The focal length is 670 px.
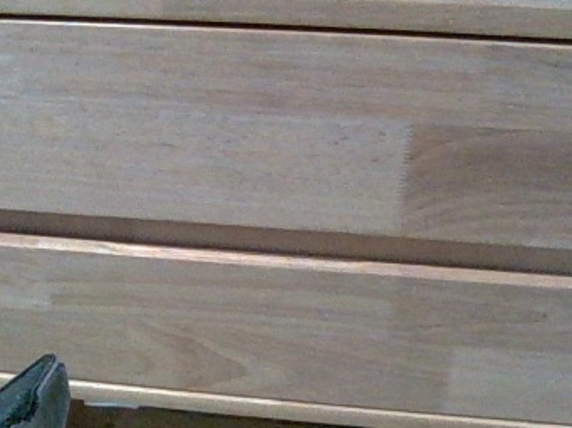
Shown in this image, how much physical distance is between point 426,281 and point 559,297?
8.8 centimetres

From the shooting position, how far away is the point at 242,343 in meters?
0.495

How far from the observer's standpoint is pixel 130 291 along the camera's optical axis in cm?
48.2

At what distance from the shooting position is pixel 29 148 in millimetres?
433

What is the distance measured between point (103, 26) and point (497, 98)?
0.229m

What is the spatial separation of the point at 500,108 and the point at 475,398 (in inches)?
9.00

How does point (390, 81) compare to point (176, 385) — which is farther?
point (176, 385)

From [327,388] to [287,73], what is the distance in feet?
0.813

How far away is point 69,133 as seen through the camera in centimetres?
42.4

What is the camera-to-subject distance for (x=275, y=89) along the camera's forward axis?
39.5cm

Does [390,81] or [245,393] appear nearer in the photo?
[390,81]

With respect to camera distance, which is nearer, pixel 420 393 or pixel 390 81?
pixel 390 81

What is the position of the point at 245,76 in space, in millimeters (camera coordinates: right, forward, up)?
(-24, 393, 80)

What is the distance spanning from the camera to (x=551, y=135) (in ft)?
1.287

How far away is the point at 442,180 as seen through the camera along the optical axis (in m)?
0.413

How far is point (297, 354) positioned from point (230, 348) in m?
0.051

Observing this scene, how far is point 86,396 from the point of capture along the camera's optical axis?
54.0 centimetres

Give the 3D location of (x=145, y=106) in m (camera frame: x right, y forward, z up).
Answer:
(-0.086, 0.409, 0.065)

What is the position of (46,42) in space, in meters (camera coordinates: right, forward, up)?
(-0.142, 0.396, 0.101)

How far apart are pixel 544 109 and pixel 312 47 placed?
136 mm

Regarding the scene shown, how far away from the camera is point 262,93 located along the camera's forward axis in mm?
396
